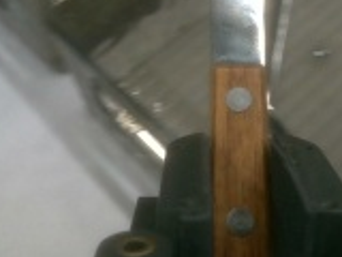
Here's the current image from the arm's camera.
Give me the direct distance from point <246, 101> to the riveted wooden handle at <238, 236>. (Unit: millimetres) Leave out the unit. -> 27
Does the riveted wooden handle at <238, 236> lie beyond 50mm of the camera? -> yes
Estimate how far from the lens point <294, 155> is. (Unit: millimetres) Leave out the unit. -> 84
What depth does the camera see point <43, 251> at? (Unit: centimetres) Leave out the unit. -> 23.7
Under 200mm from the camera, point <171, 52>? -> no
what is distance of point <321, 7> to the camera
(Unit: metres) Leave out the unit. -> 0.305
